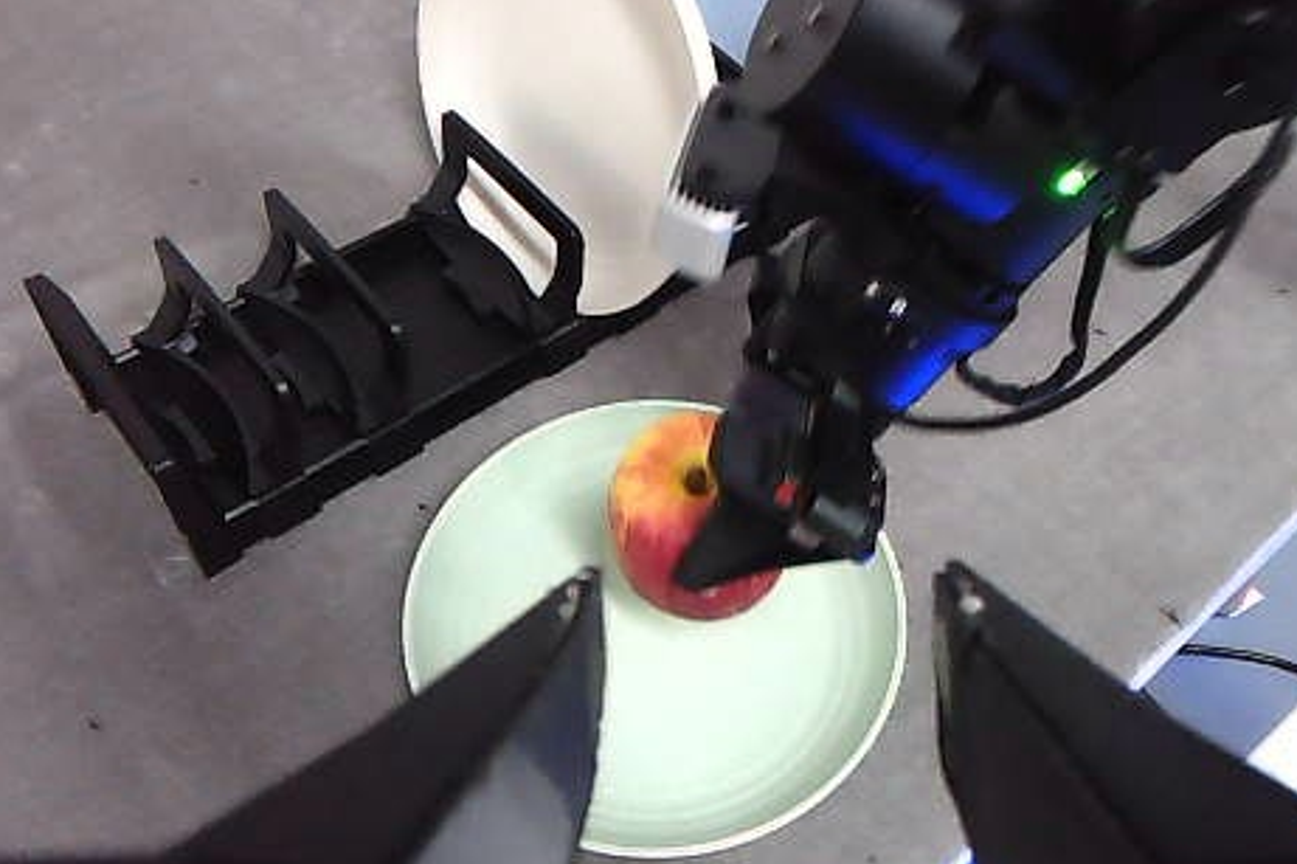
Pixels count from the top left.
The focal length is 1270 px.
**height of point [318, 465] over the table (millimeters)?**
21mm.

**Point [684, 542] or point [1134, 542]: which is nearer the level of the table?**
Point [1134, 542].

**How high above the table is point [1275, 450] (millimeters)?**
0mm.

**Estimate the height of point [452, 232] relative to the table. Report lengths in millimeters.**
23mm.

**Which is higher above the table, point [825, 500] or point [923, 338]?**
Point [923, 338].

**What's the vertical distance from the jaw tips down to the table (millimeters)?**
373mm.

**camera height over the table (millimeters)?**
493mm.

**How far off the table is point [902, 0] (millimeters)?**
297mm.

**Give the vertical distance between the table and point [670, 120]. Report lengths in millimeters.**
120mm.

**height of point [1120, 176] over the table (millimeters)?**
251mm.

